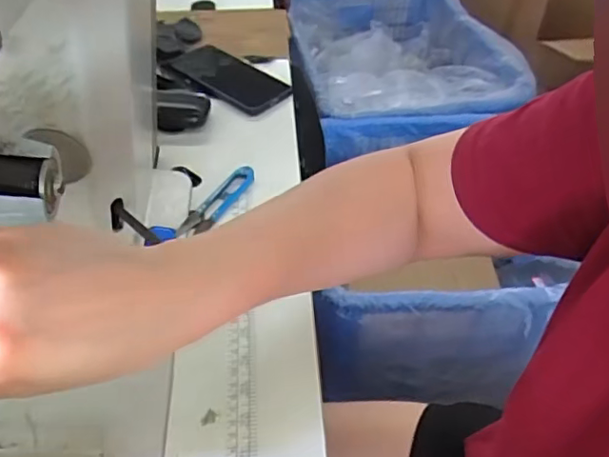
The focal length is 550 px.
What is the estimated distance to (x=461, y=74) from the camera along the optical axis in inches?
52.10

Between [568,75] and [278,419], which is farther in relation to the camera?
[568,75]

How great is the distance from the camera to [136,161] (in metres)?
0.621

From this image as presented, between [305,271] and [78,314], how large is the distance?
0.500 ft

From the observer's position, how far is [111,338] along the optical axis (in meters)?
0.225

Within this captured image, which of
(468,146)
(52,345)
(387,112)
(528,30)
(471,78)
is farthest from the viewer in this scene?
(528,30)

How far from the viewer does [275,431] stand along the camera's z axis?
0.409 m

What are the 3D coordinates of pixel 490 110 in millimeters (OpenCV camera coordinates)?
(371, -234, 1105)

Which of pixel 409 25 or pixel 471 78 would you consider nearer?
pixel 471 78

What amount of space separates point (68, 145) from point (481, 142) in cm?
27.2

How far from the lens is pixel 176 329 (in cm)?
25.1

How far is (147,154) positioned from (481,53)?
1.015 metres

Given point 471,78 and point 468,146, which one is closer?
point 468,146

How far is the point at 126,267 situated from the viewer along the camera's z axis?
0.793ft

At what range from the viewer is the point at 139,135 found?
62.7 cm

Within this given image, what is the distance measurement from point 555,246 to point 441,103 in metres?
0.846

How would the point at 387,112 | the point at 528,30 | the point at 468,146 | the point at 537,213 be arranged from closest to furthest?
the point at 537,213
the point at 468,146
the point at 387,112
the point at 528,30

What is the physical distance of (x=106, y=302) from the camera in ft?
0.730

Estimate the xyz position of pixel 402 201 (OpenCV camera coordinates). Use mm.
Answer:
(66, -18, 371)

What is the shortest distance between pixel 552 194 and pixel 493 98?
34.18 inches

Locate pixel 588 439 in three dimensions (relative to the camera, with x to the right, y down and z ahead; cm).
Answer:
(13.3, 9.9, 26.0)

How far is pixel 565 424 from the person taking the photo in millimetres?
273

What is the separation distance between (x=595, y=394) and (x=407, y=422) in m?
0.366
